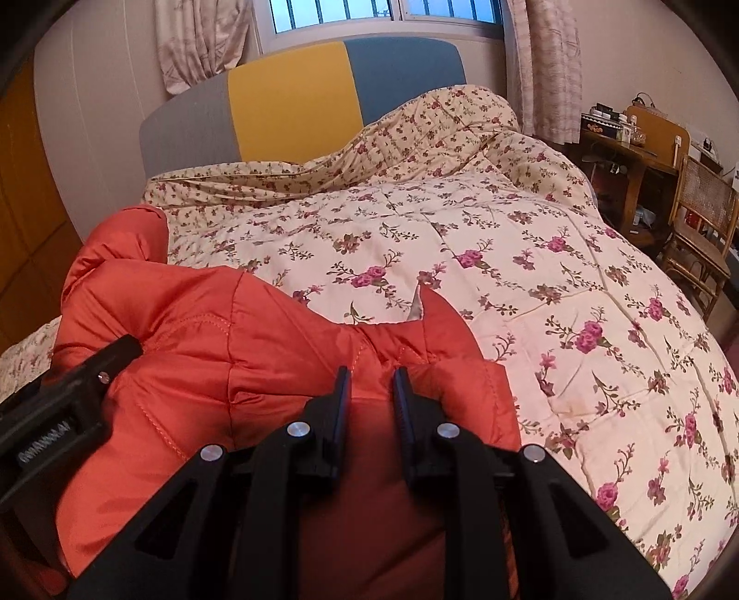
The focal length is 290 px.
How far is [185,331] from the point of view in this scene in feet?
0.351

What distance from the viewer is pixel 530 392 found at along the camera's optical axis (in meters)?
0.143

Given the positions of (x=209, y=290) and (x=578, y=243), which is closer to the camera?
(x=209, y=290)

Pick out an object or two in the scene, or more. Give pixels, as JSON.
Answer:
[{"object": "wooden desk", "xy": [624, 152]}]

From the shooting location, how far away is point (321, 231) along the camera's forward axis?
28.8 centimetres

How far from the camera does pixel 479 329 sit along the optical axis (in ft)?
0.592

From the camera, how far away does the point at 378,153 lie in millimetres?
734

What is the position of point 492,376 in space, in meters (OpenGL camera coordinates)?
(0.050, -0.027, -0.106)

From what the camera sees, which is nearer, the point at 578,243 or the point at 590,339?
the point at 590,339

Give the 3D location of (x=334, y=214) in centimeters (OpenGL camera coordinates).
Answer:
(-6.0, 16.3, -46.6)

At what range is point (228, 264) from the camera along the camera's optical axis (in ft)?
0.911

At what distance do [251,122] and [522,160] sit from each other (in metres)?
0.763

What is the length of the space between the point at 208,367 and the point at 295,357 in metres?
0.038

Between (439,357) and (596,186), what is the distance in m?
1.513

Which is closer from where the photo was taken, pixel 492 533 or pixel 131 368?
pixel 492 533

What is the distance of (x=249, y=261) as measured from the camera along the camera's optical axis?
0.901 ft

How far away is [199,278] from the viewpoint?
4.80 inches

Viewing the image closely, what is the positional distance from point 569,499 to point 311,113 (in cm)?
91.2
